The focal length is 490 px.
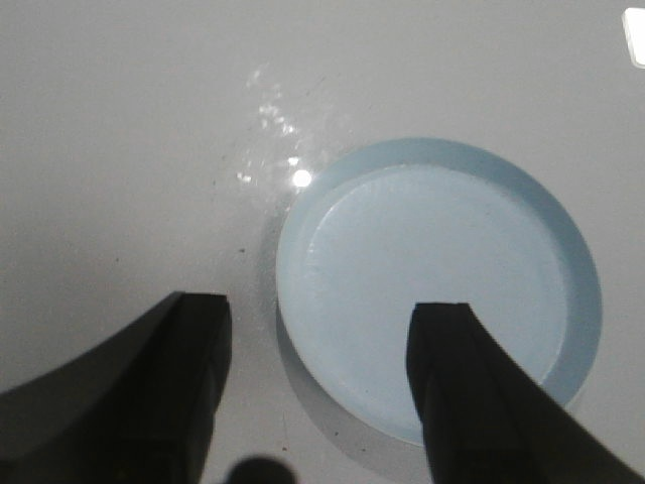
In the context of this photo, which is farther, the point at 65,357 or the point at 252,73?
the point at 252,73

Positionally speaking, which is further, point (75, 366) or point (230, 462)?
point (230, 462)

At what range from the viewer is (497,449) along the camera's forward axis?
7.2cm

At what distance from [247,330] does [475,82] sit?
24.5 centimetres

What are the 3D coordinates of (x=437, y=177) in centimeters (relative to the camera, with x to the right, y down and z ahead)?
(7.7, -2.8, 33.2)

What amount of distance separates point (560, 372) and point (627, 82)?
0.770ft

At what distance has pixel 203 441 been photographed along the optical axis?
8.5 cm

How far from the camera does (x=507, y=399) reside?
8.1 centimetres

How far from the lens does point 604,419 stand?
26.8 cm

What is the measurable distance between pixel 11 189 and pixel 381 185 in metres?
0.238

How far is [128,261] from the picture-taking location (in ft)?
0.982

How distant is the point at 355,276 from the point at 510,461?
22.8 centimetres

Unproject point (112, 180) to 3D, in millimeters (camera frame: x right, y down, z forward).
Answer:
(-137, -25, 324)

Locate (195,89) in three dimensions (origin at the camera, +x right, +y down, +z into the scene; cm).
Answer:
(-9.3, -9.5, 36.1)

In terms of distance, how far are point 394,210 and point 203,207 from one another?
0.123 m

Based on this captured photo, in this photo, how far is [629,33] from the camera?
401mm

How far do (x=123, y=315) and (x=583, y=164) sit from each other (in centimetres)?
31.1

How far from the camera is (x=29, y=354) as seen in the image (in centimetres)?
27.4

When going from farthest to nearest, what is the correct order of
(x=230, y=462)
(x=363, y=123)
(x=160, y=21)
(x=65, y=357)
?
(x=160, y=21), (x=363, y=123), (x=65, y=357), (x=230, y=462)

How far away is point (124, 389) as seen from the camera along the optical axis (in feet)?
0.255

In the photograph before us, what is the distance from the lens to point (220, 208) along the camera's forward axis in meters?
0.317

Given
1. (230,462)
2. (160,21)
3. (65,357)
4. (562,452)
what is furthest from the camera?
(160,21)

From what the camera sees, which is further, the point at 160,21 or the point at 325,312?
the point at 160,21
